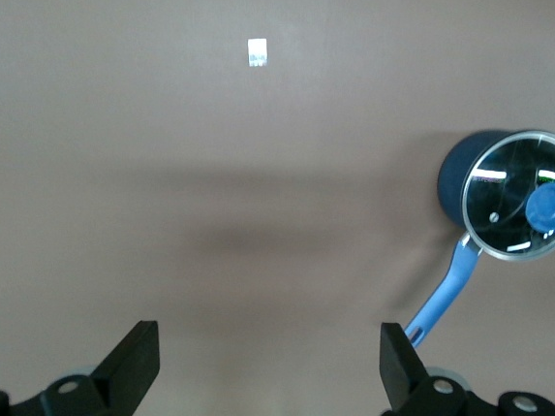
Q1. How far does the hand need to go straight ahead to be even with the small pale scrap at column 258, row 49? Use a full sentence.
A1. In the pointing direction, the distance still to close between the jaws and the small pale scrap at column 258, row 49 is 14.1 inches.

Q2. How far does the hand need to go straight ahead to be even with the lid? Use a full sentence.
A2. The lid lies ahead of the gripper tips, along the gripper axis, by 12.2 inches.

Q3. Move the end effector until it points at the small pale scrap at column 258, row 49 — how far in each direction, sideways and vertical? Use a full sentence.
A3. The end effector points straight at the small pale scrap at column 258, row 49 after shifting 1.5 inches left and 8.5 inches up.

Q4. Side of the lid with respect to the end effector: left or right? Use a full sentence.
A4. To center on the lid, the arm must translate right.

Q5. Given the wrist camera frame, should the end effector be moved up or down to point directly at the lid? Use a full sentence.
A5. In this camera frame, the fingers aim at the lid once they move up.

